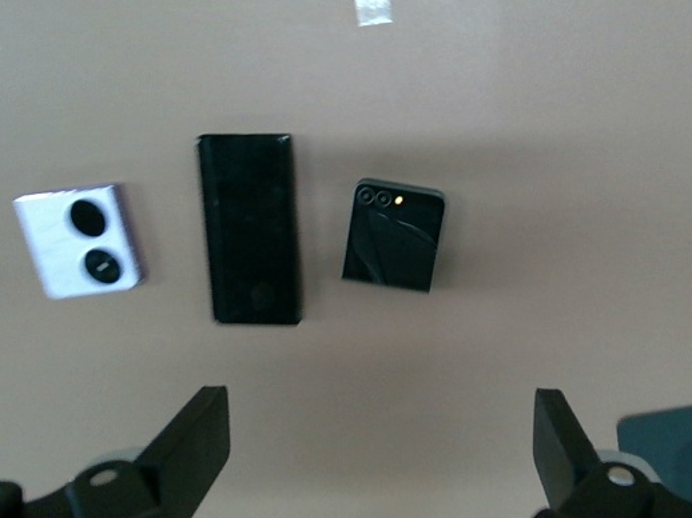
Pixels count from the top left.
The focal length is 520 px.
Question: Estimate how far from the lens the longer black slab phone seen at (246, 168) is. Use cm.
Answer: Maybe 39.5 centimetres.

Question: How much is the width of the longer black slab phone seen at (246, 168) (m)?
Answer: 0.071 metres

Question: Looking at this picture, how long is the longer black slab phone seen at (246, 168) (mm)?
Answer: Approximately 155 millimetres.

